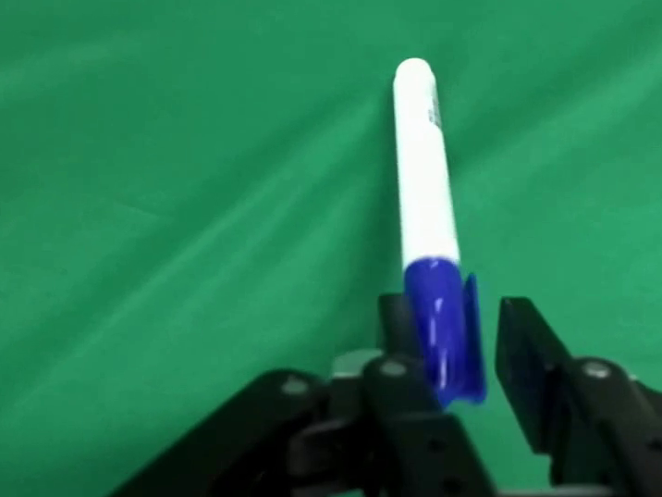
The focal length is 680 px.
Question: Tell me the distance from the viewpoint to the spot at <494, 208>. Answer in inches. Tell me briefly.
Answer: 9.5 inches or so.

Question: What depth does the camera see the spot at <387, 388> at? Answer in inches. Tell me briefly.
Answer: Close to 4.7 inches.

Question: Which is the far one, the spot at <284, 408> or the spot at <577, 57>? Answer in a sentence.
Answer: I'd go with the spot at <577, 57>.

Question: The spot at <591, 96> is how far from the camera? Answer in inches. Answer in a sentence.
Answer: It's 10.3 inches away.

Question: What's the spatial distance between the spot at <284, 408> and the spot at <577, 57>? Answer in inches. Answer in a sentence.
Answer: I get 8.3 inches.

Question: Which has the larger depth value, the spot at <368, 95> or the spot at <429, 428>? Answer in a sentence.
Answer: The spot at <368, 95>, it's more distant.

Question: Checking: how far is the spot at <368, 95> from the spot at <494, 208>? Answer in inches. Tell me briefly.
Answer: Roughly 2.4 inches.

